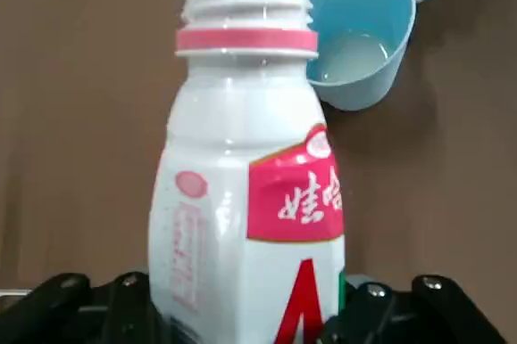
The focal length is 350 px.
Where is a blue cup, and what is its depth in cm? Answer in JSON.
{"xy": [363, 12], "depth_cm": 22.1}
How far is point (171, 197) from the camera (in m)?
0.092
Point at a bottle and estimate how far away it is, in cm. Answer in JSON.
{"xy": [246, 239], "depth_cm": 8.4}
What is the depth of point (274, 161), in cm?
8.5
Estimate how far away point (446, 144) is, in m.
0.223
